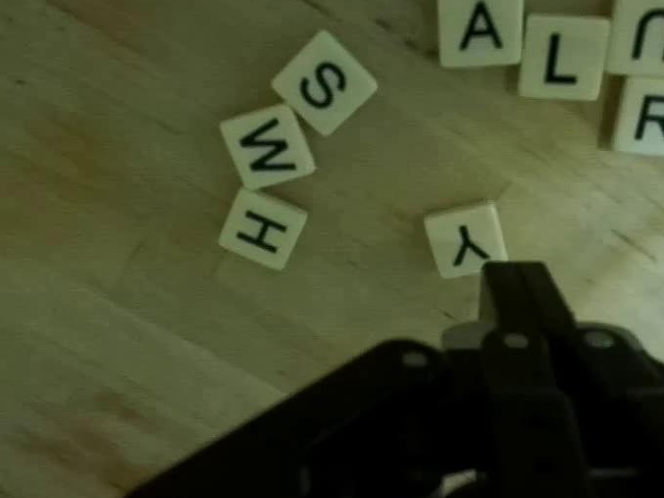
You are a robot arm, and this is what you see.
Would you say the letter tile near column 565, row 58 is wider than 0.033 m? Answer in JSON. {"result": false}
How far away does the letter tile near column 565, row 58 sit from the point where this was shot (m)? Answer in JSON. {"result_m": 0.164}
